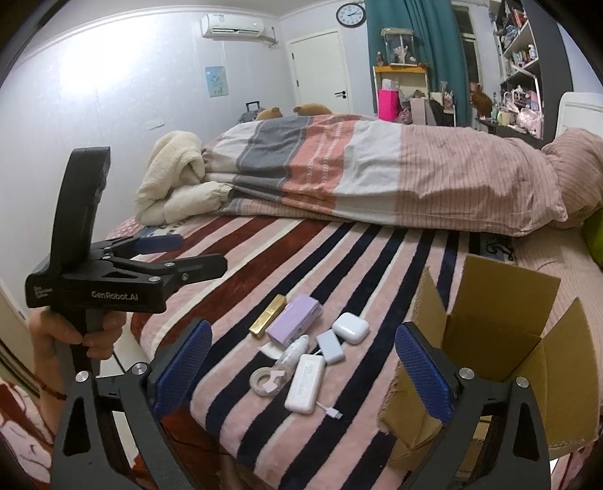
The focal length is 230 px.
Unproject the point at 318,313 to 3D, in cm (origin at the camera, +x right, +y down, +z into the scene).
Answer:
(2.8, 8.9, 36.0)

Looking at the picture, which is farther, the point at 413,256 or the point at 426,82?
the point at 426,82

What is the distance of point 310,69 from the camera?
2562mm

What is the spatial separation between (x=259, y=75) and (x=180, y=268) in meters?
3.32

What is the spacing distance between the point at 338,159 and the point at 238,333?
0.49 metres

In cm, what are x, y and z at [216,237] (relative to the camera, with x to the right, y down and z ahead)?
(-23.9, -5.5, 62.7)

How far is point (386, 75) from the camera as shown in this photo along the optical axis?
6.454 ft

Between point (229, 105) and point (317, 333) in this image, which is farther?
point (229, 105)

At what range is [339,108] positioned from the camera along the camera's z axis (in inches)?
107.21

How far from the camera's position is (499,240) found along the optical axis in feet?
1.45

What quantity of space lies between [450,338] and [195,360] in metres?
0.27

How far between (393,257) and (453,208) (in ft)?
0.60

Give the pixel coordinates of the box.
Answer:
(501, 332)

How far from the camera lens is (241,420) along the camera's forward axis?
0.24 m

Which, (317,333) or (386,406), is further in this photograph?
(317,333)

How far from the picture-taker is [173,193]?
738mm

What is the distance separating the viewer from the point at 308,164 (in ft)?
2.02

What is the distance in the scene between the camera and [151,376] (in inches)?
2.51
